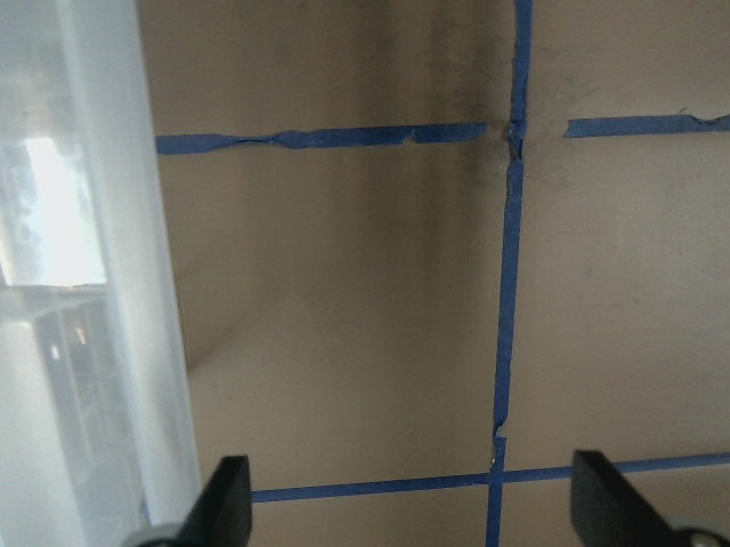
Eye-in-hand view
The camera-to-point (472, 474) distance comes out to 0.373 m.
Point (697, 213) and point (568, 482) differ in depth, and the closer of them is point (697, 213).
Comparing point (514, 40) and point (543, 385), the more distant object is point (543, 385).
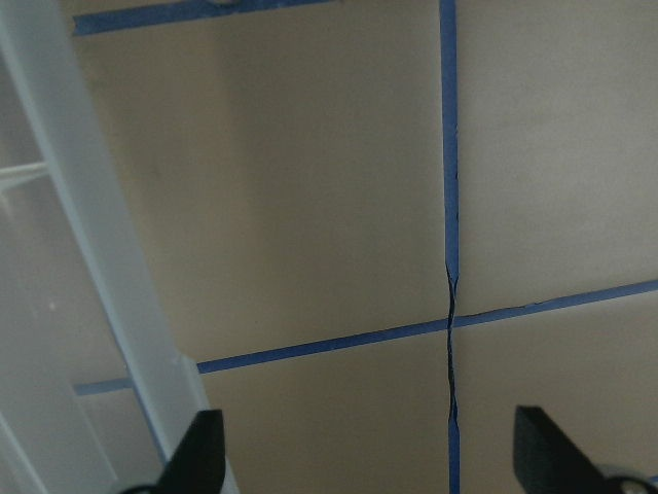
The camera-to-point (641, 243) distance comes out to 0.363 m.
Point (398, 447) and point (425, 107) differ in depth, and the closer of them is point (425, 107).
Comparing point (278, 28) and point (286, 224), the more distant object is point (286, 224).
